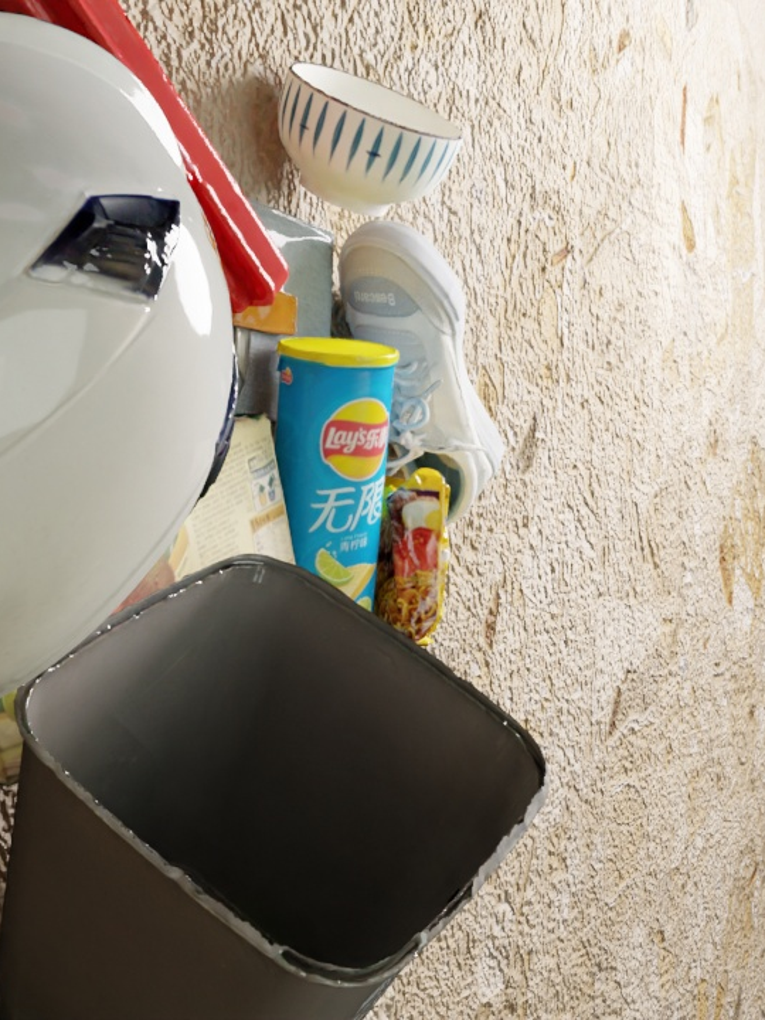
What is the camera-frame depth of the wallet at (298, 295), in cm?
79.6
